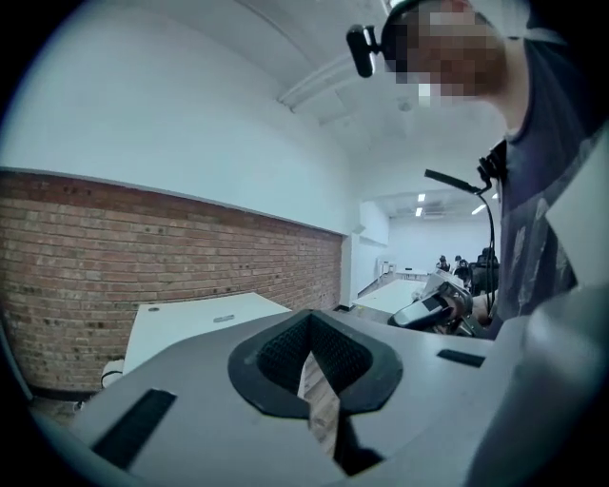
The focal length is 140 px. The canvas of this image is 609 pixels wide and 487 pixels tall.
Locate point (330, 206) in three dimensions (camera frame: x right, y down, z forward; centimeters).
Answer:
(30.3, -46.6, 193.2)

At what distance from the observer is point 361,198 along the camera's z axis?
240.9cm

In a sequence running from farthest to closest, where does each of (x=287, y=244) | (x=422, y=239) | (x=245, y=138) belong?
(x=422, y=239)
(x=287, y=244)
(x=245, y=138)

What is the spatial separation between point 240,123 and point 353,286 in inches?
106.01

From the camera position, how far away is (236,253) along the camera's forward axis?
3.422ft

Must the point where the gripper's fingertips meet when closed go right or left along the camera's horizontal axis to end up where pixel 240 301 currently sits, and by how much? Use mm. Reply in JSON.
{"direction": "left", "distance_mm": 446}

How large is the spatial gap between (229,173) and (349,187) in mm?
2130

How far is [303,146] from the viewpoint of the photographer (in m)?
1.485

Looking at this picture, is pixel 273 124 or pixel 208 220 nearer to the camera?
pixel 208 220

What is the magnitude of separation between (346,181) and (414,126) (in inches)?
59.64

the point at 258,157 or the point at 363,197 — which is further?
the point at 363,197

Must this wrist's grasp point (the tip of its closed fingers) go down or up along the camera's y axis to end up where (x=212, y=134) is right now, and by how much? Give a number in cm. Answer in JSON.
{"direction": "up", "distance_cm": 77.0}

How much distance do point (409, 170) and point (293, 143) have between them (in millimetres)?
1890

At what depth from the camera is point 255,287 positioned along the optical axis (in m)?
1.163

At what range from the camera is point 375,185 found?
2275mm

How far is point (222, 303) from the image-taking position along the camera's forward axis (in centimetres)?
76.1

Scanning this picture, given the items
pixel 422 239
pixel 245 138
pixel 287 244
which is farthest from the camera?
pixel 422 239

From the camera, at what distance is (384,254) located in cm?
514.7

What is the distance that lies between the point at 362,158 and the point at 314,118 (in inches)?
47.36

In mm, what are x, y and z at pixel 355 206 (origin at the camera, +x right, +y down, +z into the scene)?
(818, -594, 2419)

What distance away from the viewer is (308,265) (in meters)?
1.757

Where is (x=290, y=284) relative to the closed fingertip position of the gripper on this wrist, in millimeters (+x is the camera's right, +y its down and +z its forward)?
(-200, 421, 1390)

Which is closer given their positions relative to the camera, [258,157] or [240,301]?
[240,301]

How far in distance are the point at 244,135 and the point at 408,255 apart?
577.0cm

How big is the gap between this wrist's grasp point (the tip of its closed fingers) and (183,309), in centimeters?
88.8

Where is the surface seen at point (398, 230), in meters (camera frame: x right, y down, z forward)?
(3.386, -0.382, 4.937)

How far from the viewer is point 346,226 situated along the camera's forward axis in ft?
7.673
